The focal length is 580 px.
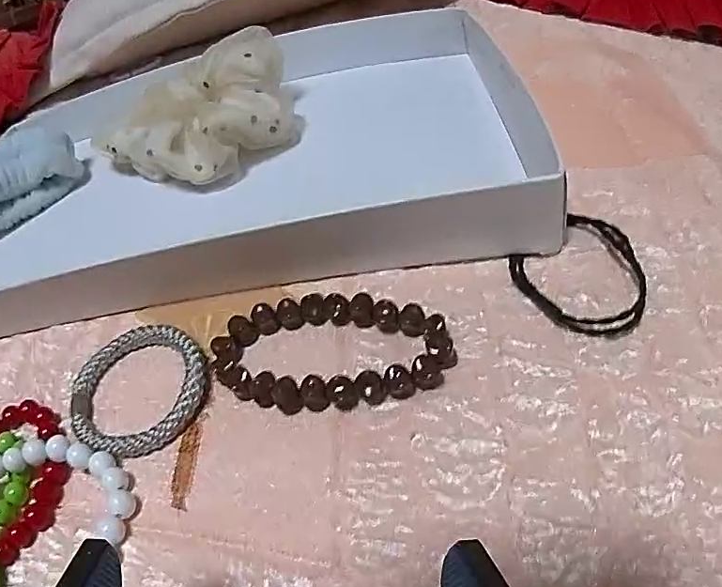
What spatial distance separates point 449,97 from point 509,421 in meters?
0.212

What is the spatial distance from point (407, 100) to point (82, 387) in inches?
9.13

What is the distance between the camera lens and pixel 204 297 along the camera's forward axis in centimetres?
23.1

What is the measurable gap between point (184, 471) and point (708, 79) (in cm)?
37.4

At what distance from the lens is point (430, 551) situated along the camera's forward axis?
0.143m

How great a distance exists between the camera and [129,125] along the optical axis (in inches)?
12.26

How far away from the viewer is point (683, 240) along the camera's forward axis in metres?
0.210

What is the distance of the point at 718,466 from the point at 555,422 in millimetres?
55

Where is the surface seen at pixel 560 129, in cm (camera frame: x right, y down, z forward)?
(10.2, -8.6, 27.7)

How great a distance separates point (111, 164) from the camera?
0.342m

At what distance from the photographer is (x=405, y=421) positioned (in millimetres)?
175

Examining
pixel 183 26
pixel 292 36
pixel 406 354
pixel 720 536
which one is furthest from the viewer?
pixel 183 26

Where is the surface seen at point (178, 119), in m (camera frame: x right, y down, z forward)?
(-0.096, -0.099, 0.299)

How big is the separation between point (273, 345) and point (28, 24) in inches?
36.22

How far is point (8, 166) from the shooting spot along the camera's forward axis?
0.305 metres

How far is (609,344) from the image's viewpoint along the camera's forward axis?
18.2 centimetres

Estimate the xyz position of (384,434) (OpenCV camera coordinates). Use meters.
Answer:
(0.008, 0.043, 0.173)

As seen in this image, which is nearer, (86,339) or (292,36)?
(86,339)

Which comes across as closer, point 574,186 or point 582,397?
point 582,397

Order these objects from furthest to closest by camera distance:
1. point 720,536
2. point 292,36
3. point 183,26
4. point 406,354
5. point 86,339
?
point 183,26 > point 292,36 > point 86,339 > point 406,354 > point 720,536

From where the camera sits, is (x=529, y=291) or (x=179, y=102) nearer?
(x=529, y=291)

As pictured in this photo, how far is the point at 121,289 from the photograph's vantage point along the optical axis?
8.84 inches

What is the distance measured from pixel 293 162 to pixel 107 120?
188mm
